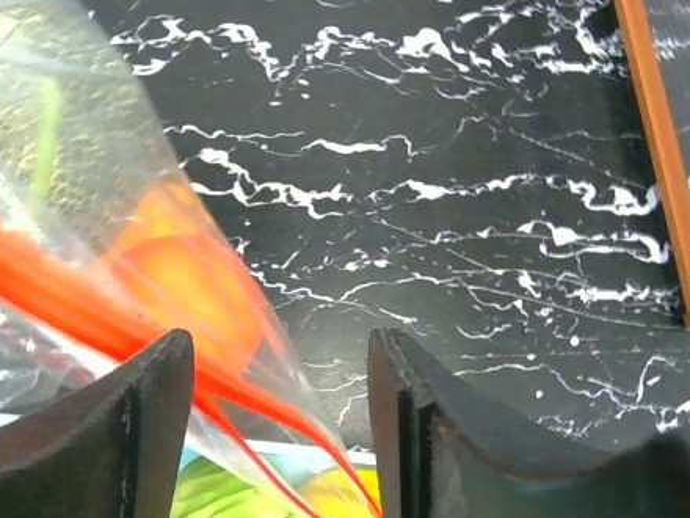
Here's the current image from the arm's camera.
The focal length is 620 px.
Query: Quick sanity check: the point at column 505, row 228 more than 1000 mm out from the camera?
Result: No
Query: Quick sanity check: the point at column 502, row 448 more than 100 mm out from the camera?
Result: No
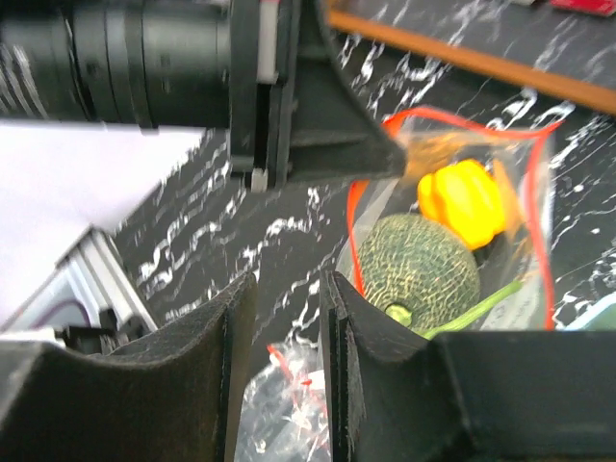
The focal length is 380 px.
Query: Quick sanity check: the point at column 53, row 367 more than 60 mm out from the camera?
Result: No
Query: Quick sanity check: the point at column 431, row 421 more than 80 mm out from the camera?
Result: No
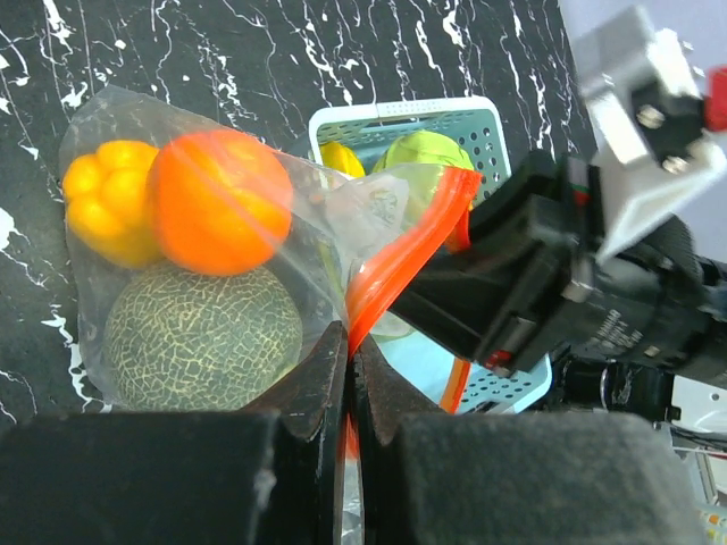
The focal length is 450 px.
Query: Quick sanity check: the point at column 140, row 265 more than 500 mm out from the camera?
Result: No
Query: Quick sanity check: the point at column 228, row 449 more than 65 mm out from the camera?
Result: No
